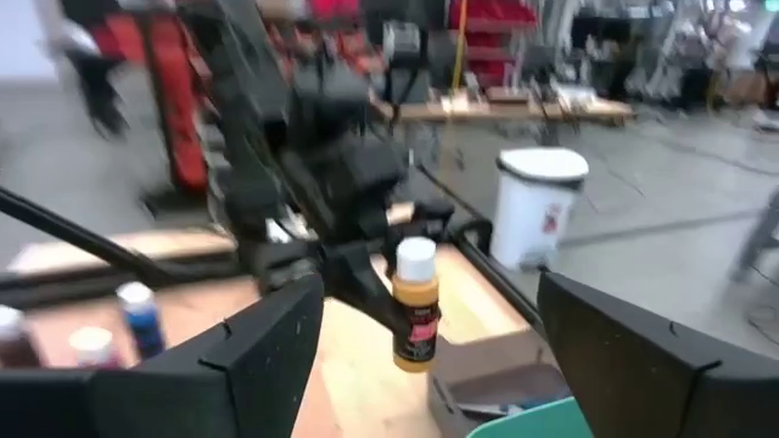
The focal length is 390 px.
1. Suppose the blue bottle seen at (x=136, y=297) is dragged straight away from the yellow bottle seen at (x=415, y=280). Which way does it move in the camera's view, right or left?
Left
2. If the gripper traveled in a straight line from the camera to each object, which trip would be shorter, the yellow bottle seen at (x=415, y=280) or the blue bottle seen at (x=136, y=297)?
The yellow bottle
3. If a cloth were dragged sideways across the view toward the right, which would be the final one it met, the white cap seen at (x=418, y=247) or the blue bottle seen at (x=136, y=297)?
The white cap
